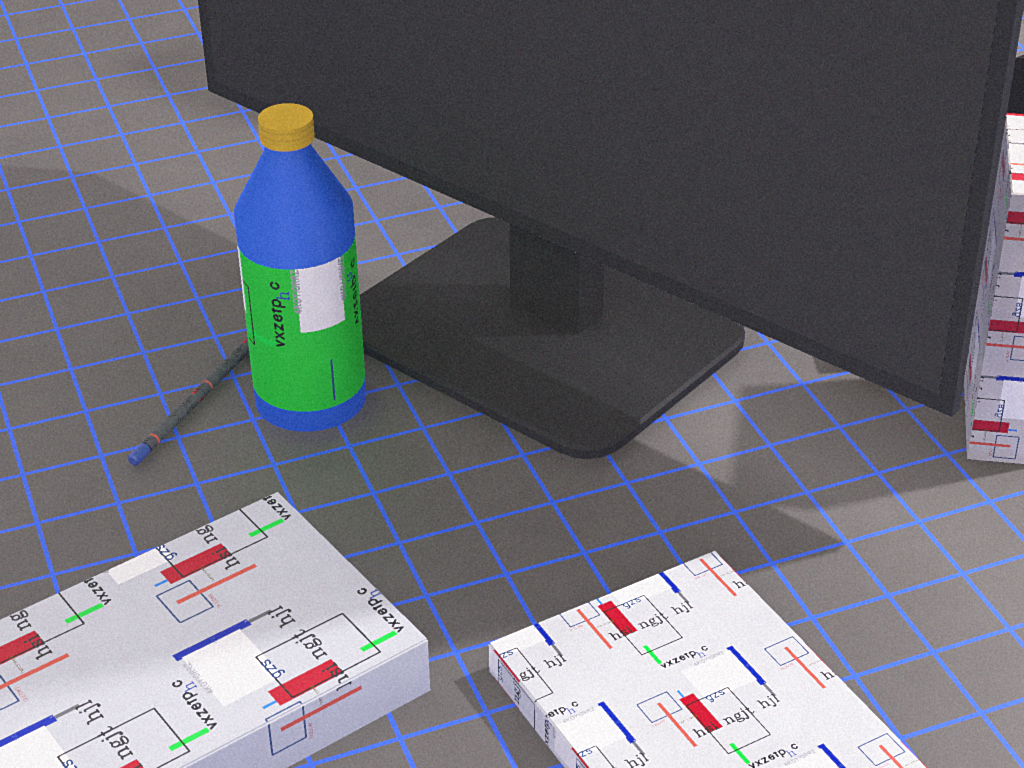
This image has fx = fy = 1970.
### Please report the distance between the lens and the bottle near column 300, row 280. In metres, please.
Maybe 1.096 metres.

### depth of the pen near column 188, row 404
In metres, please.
Close to 1.172 metres.

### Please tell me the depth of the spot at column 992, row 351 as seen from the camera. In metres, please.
Roughly 1.086 metres from the viewpoint.

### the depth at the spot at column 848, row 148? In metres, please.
It's about 0.998 metres away.

